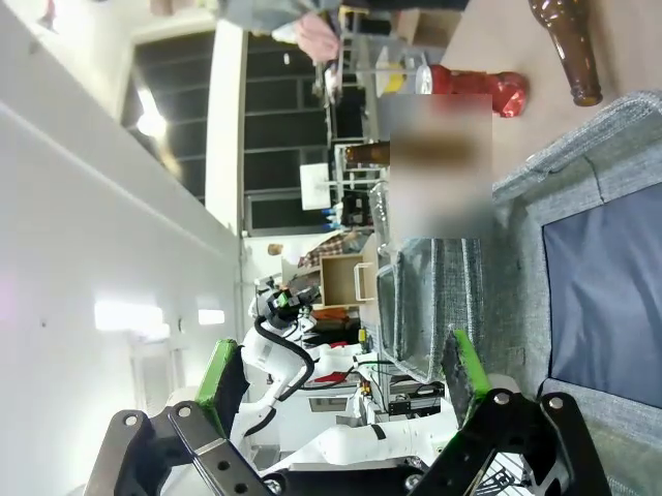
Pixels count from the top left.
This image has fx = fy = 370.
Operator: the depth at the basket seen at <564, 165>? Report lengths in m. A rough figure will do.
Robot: 0.24 metres
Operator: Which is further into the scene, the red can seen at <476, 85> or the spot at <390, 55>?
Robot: The spot at <390, 55>
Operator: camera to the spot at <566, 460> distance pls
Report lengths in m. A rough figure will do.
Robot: 0.07 metres
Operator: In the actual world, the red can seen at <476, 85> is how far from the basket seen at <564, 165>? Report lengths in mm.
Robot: 157 millimetres
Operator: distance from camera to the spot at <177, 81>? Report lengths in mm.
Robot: 5119 millimetres
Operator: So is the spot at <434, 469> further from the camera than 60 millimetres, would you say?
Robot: Yes
